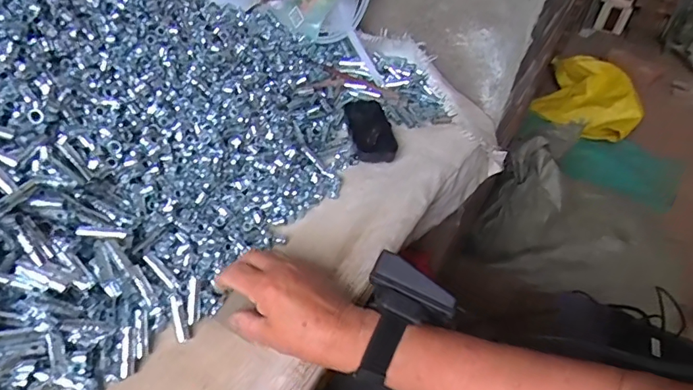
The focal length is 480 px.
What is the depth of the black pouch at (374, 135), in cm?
62.0
